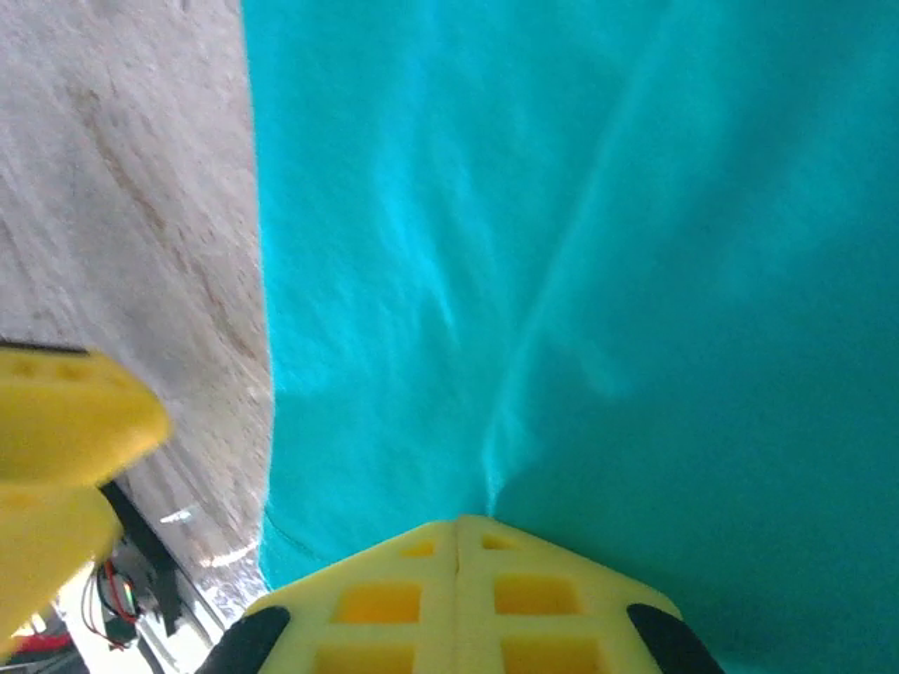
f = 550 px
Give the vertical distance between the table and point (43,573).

6.2 centimeters.

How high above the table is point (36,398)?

4.5 centimeters.

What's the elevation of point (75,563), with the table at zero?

5.6 centimeters.

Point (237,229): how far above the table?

0.0 centimeters.

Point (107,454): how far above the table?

3.4 centimeters.

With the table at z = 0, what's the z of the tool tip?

1.6 centimeters.

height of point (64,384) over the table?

3.8 centimeters.

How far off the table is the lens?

7.2 centimeters.

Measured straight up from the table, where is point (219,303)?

0.0 centimeters.

